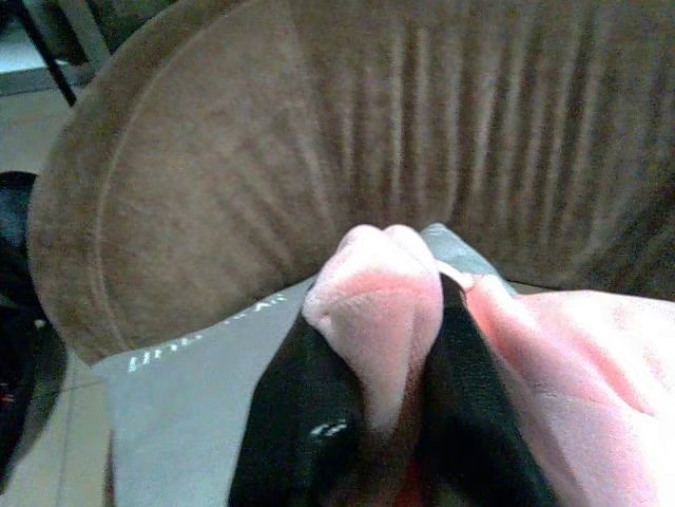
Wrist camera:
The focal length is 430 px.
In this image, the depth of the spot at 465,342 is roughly 6 centimetres.
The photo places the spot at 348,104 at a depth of 47 centimetres.
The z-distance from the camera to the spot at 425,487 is 6 centimetres.
